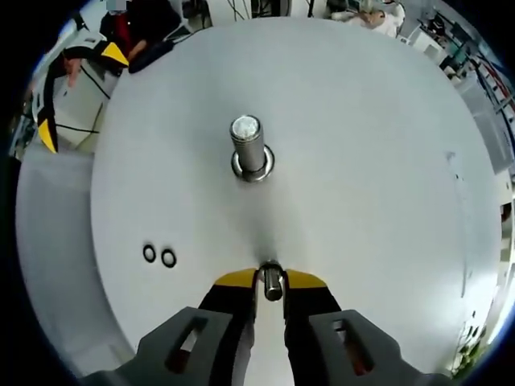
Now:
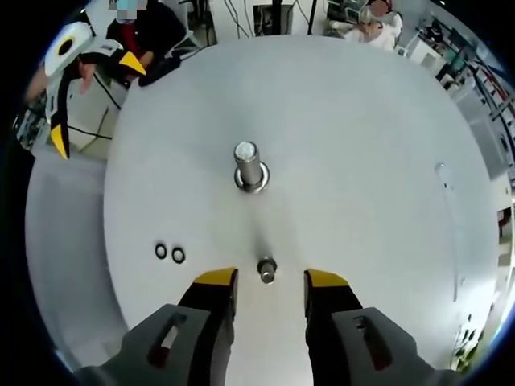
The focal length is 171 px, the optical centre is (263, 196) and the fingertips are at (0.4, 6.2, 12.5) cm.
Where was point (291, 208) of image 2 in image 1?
[299, 200]
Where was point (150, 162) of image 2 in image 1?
[137, 153]
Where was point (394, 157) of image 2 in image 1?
[403, 145]
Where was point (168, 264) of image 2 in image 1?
[157, 268]
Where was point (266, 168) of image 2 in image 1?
[271, 152]
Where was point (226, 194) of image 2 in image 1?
[223, 186]
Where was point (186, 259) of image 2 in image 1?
[177, 262]
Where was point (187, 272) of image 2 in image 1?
[179, 276]
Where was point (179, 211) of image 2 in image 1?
[168, 207]
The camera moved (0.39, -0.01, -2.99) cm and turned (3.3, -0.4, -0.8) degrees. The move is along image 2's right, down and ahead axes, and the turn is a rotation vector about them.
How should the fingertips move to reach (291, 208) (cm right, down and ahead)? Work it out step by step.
Same point in image 1: (299, 200)
Lens distortion: small
Without the rotation = (299, 200) rotated by (-3.3, 0.4, 0.8) degrees = (300, 210)
Shift in x = 300 - 291 = 9 px, too small to triangulate
Depth ≈ 17.7 cm
Right of the camera = (x - centre x) * depth / focal length = (291 - 263) * 17.7 / 171 = 2.9 cm
Down from the camera = (y - centre y) * depth / focal length = (208 - 196) * 17.7 / 171 = 1.2 cm
Offset = (right, down, depth) - fingertips = (2.9, 1.2, 17.7) - (0.4, 6.2, 12.5) = (2.5, -5.0, 5.2) cm
Between the fingers? no
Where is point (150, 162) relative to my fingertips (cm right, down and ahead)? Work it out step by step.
Same point in image 1: (137, 153)
Lens distortion: too large to triangulate
Depth ≈ 19.9 cm
Right of the camera ≈ -15.9 cm
Down from the camera ≈ -4.8 cm
Offset = (right, down, depth) - fingertips = (-15.9, -4.8, 19.9) - (0.4, 6.2, 12.5) = (-16.3, -11.0, 7.4) cm
Between the fingers? no
